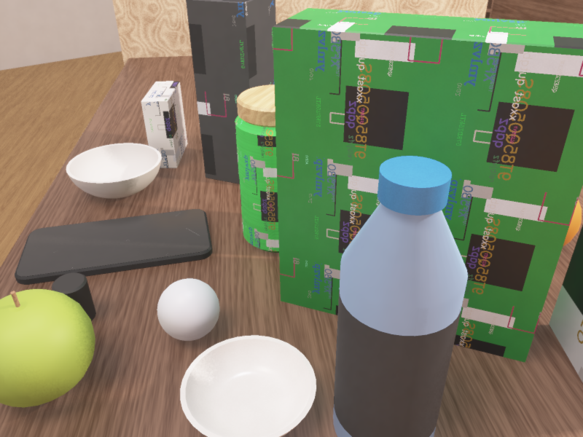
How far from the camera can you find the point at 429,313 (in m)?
0.224

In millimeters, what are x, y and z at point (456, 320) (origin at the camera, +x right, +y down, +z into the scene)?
(77, 47, 240)

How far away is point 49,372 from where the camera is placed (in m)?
0.292

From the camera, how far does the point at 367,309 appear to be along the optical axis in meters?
0.232

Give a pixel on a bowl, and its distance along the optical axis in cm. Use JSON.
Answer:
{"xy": [248, 388], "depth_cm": 32.4}

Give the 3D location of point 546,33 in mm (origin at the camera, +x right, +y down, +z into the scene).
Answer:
(132, -95, 267)

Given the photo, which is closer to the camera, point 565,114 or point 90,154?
point 565,114

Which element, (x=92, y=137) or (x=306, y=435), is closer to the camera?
(x=306, y=435)

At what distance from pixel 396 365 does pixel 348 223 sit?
119 millimetres

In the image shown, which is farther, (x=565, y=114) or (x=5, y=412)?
(x=5, y=412)

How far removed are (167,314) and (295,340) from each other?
0.298ft

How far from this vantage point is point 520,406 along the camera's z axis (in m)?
0.316

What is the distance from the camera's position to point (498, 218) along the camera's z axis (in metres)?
0.300

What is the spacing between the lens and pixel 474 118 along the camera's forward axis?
0.277 m

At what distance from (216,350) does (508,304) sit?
187 mm

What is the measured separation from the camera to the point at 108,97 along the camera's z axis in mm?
816

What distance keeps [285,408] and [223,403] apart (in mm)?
38

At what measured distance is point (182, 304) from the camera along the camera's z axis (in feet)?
1.120
